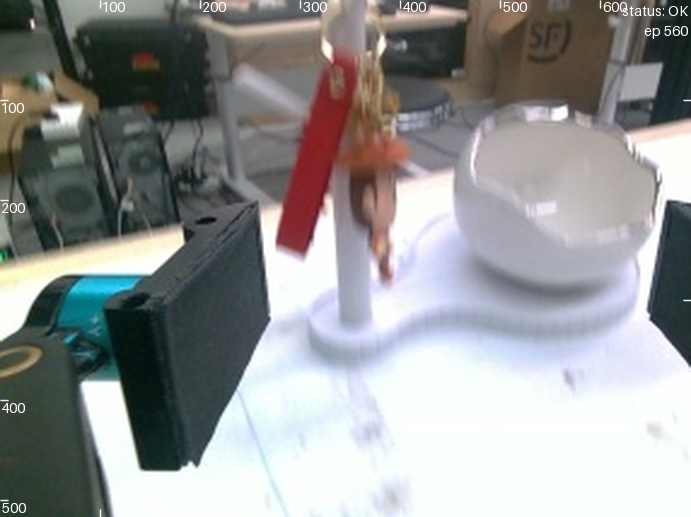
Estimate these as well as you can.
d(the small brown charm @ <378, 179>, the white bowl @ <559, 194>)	20.4 centimeters
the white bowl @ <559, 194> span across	12.5 centimeters
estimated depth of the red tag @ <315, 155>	24.8 centimeters
